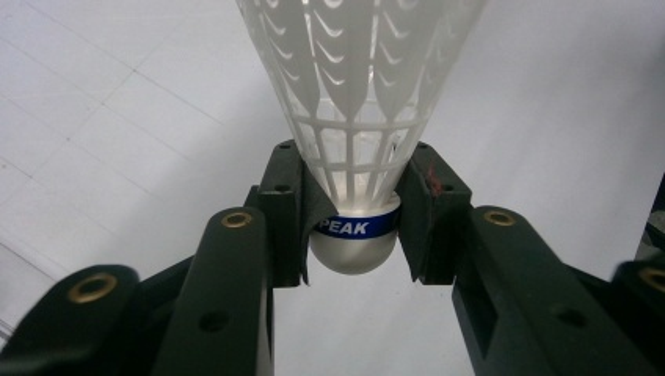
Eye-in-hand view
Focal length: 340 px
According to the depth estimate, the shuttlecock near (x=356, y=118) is 7.5 cm from the camera.
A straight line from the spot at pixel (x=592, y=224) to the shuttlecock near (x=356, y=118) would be 22.9 cm long.
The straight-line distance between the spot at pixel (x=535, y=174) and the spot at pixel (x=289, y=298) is 18.3 cm.
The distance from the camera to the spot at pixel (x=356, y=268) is 10.2 cm.
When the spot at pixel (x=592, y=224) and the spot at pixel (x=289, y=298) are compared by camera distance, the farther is the spot at pixel (x=592, y=224).
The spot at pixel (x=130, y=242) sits 19.6 cm from the camera.
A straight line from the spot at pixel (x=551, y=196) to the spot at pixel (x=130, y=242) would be 26.8 cm long.
